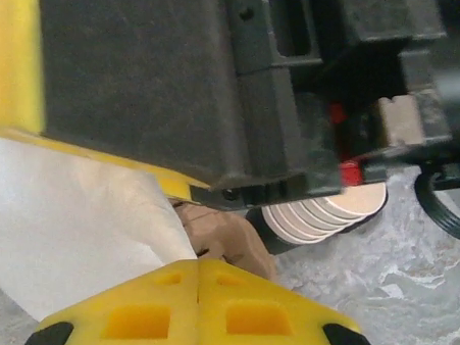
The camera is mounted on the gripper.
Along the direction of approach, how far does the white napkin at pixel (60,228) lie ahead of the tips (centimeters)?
2.8 cm.
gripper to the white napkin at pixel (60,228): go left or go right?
For the white napkin at pixel (60,228), it's left.
